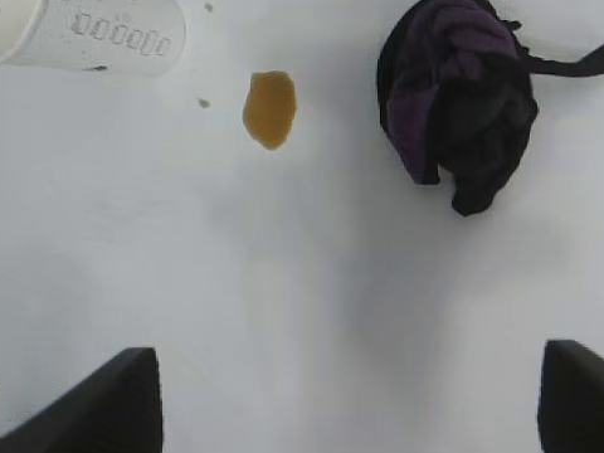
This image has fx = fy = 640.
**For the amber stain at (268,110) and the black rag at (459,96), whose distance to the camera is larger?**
amber stain

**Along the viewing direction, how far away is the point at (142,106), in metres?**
0.459

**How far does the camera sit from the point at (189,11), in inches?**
17.4

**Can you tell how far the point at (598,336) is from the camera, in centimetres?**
29.9

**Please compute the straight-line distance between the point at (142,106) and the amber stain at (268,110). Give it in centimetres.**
10.8

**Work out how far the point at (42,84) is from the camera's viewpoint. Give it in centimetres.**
51.4

